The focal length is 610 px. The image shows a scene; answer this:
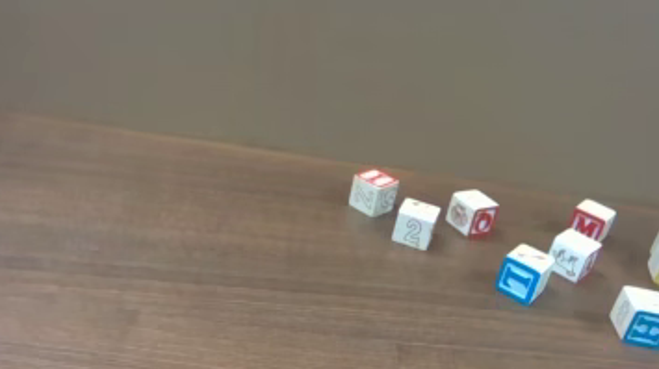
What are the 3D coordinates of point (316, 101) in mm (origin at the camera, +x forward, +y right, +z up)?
(613, -13, 83)

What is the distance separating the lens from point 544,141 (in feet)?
2.07

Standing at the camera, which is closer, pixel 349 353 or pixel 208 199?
pixel 349 353

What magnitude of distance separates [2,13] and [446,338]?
0.50m

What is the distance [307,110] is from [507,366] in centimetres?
33.4

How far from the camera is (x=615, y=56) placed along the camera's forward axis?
23.27 inches

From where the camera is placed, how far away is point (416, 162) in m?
0.64

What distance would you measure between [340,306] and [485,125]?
29.8 centimetres

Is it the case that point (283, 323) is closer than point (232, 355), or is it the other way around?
point (232, 355)

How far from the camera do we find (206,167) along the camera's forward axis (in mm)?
571

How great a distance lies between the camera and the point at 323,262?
457mm

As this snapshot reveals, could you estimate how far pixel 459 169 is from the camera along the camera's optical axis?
646 mm

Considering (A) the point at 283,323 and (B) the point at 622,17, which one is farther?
(B) the point at 622,17

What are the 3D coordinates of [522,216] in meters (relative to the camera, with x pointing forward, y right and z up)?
(0.585, 0.189, -0.031)

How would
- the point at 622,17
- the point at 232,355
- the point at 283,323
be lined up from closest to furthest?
the point at 232,355
the point at 283,323
the point at 622,17

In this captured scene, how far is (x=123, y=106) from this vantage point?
2.021 ft

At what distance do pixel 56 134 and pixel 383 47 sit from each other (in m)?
0.33

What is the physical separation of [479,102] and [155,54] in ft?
1.06

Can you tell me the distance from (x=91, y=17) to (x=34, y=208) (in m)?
0.21

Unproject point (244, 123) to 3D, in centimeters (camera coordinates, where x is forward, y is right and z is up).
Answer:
(62.3, -8.7, 6.2)

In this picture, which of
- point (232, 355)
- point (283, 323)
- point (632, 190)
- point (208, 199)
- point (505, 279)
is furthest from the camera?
point (632, 190)

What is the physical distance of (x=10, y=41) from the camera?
58.7 centimetres

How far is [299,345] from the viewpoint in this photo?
1.215ft
